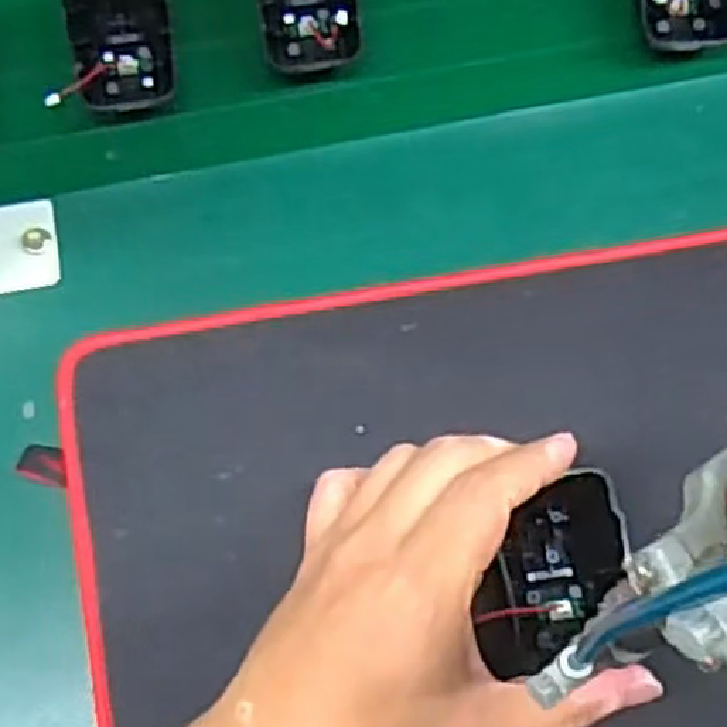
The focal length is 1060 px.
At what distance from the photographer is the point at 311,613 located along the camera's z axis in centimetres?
34.2

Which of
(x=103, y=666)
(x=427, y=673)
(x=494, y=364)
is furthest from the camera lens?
(x=494, y=364)

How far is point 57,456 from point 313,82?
0.201 meters

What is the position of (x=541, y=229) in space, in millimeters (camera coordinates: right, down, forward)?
(74, -56, 455)

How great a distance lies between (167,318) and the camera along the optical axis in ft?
1.436

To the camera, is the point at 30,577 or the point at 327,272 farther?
the point at 327,272

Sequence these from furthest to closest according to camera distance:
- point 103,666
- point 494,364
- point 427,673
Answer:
point 494,364, point 103,666, point 427,673

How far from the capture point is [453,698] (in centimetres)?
33.5

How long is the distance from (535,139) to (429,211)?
2.17 inches

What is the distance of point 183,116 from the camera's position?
46.9 cm

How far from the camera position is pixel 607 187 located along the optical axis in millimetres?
462

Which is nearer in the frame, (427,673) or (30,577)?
(427,673)

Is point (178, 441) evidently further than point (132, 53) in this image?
No

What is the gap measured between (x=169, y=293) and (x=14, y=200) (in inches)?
3.07

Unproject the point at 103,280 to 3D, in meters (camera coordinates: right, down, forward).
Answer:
(-0.107, -0.034, 0.438)

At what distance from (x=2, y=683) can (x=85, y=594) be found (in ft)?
0.144

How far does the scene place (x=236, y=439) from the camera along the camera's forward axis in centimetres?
41.9

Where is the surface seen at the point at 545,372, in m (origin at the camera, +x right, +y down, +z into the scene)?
(0.072, 0.004, 0.426)

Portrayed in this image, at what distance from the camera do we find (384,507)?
35.6 cm

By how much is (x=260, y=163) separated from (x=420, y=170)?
6.8 centimetres

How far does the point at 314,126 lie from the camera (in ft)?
1.585

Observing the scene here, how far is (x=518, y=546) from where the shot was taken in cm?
37.1

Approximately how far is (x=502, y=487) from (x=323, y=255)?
144 millimetres
